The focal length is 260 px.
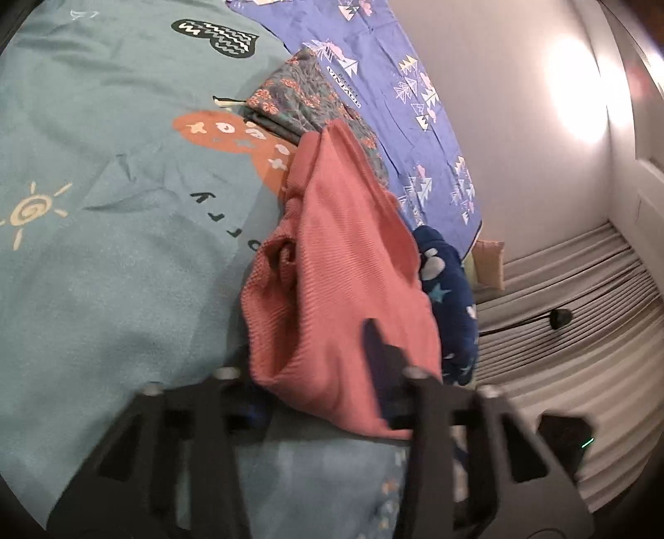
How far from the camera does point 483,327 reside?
1.404 meters

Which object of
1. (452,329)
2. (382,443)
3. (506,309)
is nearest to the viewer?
(382,443)

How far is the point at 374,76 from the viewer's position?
0.767m

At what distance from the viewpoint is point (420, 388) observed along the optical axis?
0.241ft

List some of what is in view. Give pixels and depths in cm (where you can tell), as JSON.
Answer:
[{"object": "grey floral cloth", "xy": [299, 95]}, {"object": "periwinkle sheet", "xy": [399, 95], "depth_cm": 83.9}, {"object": "navy starred garment", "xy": [448, 290], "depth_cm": 45.9}]

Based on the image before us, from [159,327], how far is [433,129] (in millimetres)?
1238

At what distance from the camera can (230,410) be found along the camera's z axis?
2.79 inches

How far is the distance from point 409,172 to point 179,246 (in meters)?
0.971

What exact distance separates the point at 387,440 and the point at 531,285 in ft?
5.903

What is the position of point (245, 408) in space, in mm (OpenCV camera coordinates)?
(-26, 49, 73)

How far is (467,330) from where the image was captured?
0.407 m

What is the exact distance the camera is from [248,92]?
0.236 m

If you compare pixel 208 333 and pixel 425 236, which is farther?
pixel 425 236

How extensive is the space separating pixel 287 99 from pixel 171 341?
25.9 cm

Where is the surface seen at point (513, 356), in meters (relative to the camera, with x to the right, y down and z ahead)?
(1.146, 0.555, 1.119)

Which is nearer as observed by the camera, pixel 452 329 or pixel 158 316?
pixel 158 316

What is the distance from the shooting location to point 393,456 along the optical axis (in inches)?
5.94

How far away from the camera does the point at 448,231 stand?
114.9 cm
